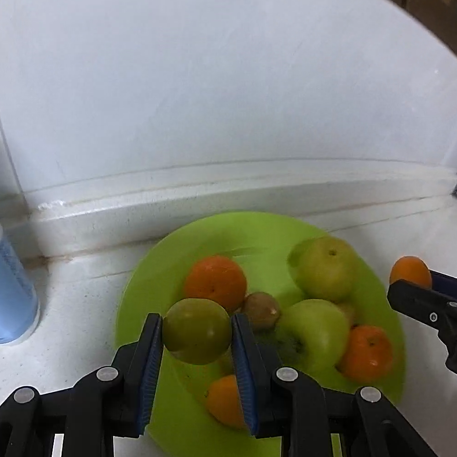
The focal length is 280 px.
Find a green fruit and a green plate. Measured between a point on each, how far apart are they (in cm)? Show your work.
Green fruit: pixel (197, 335), depth ≈ 10.5 cm
Green plate: pixel (199, 232), depth ≈ 23.1 cm
Difference across the image ≈ 4.7 cm
Depth difference = 23.1 - 10.5 = 12.6 cm
Total distance = √(difference across the image² + depth difference²) = √(4.7² + 12.6²) = 13.4 cm
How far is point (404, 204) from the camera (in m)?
0.339
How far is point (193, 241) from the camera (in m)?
0.225
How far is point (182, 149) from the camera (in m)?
0.206
